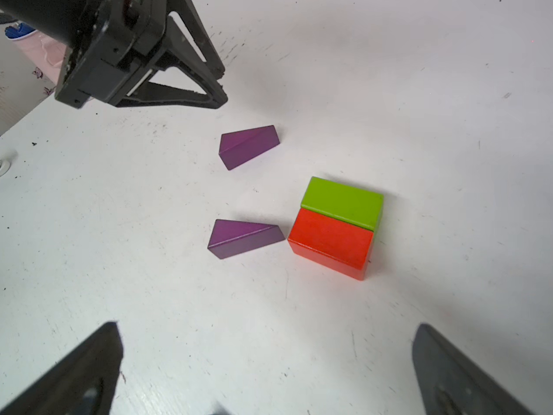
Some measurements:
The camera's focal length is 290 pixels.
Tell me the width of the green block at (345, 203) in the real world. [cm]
2.8 centimetres
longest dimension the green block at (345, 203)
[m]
0.060 metres
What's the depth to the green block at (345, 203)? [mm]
236 millimetres
